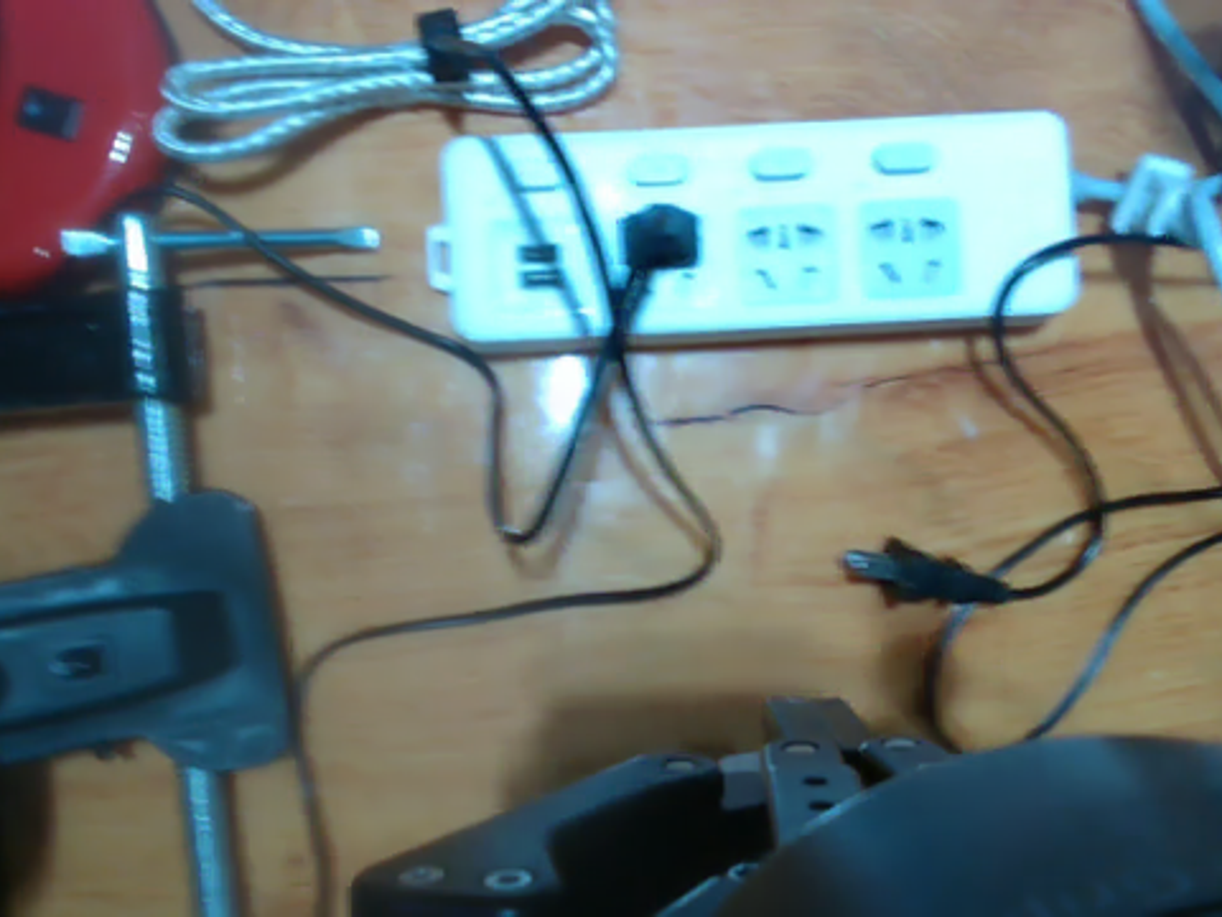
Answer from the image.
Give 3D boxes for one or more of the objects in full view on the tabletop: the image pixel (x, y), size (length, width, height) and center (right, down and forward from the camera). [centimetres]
black power plug: [902, 571]; [6.0, 2.0, 1.7]; [11.2, 4.4, 41.2] cm

